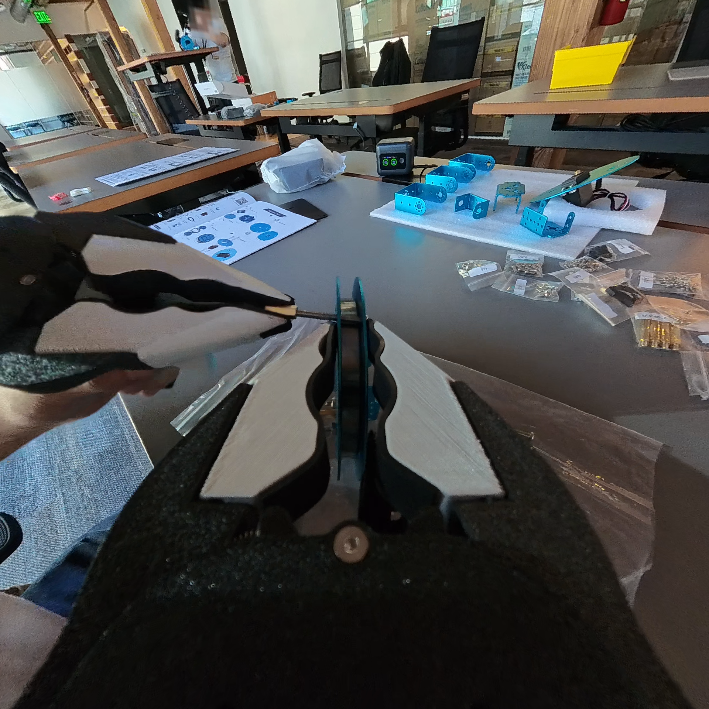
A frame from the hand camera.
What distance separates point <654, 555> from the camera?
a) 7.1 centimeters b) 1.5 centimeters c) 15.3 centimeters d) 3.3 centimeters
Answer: c) 15.3 centimeters
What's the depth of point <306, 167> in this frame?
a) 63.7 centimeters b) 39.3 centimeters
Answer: a) 63.7 centimeters
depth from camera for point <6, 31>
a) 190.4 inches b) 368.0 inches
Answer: a) 190.4 inches
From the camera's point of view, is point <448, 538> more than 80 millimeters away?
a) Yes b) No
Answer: b) No
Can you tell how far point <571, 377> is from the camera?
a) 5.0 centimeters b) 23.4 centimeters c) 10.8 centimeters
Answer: b) 23.4 centimeters
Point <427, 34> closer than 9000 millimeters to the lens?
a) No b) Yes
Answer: b) Yes
